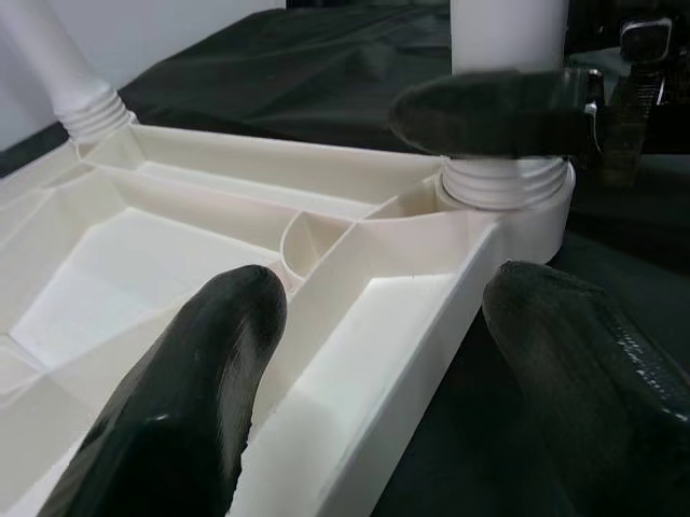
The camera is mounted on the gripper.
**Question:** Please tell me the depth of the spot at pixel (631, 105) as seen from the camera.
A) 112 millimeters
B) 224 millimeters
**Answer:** A)

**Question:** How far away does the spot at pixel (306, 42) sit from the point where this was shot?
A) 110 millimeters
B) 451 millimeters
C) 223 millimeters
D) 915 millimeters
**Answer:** B)

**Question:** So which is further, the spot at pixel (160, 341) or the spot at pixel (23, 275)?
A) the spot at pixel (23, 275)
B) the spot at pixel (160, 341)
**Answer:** A)

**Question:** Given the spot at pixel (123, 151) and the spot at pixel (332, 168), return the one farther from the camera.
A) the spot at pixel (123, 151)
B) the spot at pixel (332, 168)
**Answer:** A)

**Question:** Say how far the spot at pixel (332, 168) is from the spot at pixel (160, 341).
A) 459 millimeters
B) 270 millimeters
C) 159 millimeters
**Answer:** C)

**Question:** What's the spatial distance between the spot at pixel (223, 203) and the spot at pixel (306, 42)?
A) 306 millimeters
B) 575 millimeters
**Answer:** A)

